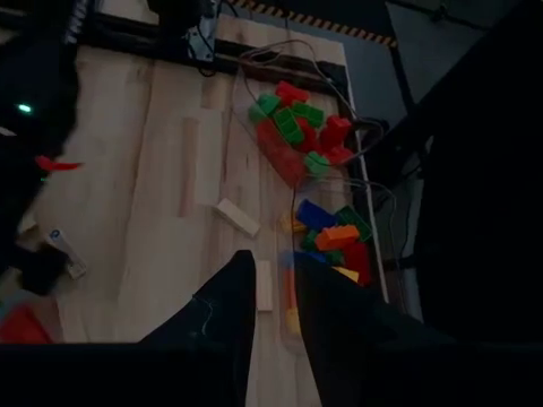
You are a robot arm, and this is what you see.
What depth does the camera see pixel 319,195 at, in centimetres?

67.9

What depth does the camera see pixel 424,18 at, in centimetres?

281.5

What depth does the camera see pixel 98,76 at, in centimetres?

63.6

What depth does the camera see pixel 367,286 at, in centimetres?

60.3

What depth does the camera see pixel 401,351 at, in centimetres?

5.7

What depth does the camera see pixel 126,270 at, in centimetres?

50.7

